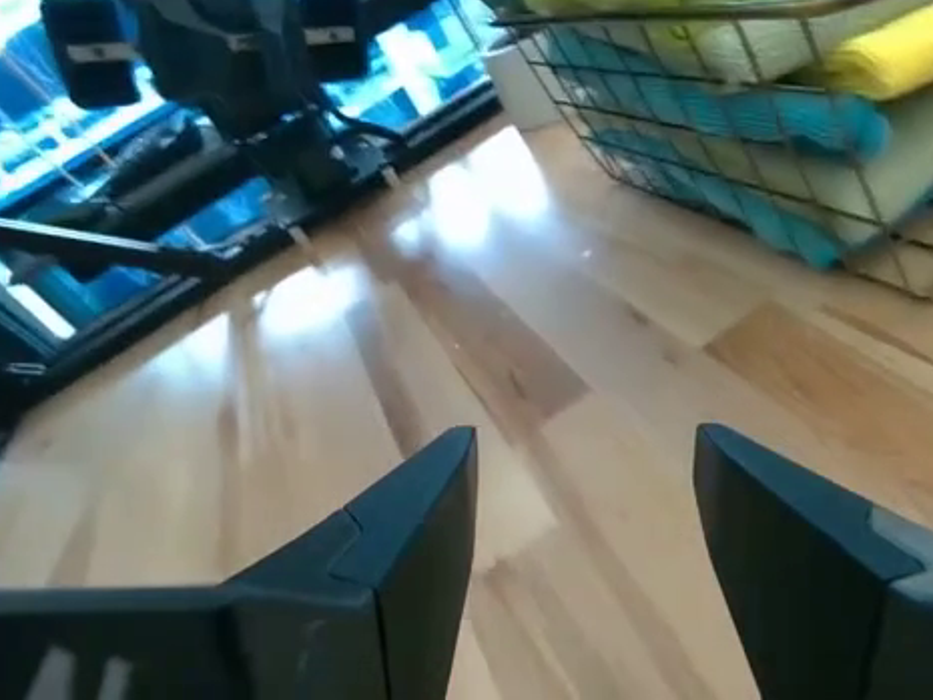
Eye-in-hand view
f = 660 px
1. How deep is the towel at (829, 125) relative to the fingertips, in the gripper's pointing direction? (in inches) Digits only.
5.7
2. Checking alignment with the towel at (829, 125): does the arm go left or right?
right
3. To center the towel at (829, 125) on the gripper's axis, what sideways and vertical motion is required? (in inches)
right 3.6 and up 1.8
